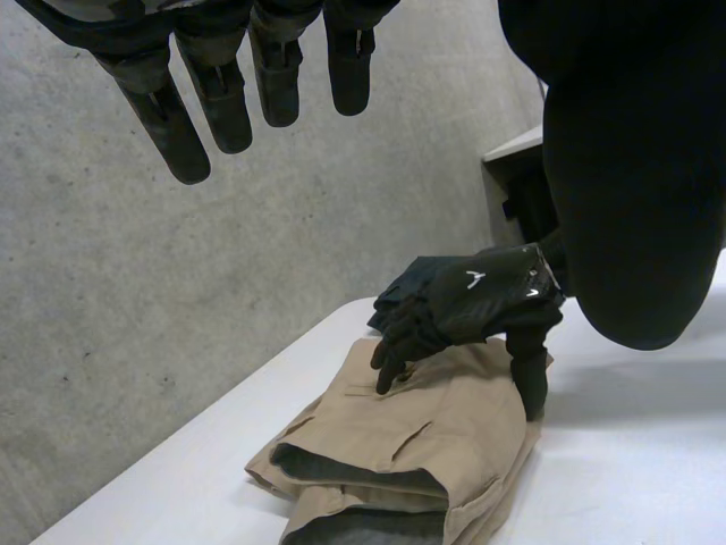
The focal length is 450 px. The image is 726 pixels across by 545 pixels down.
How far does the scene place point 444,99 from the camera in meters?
1.556

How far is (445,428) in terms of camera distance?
1.039 feet

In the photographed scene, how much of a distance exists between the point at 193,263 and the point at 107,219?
14.6cm

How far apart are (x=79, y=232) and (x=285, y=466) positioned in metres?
0.461

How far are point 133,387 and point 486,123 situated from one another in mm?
1650

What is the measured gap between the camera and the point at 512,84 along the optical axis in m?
2.150

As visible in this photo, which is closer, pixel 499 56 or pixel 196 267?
pixel 196 267

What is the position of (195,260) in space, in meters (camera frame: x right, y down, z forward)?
(-0.283, -0.026, 0.746)

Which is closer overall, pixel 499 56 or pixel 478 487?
pixel 478 487

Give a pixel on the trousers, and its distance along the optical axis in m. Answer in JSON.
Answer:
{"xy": [419, 419], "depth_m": 0.336}

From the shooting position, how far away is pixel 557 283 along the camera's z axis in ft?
1.065

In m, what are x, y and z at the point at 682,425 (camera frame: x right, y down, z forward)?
(0.240, 0.112, 0.333)

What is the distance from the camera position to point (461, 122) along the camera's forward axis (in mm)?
1639

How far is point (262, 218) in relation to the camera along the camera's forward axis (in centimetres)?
86.6

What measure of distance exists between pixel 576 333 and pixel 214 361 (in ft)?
1.818

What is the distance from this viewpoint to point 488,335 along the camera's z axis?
0.329 metres

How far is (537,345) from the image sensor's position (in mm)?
333

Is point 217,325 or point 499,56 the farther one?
point 499,56
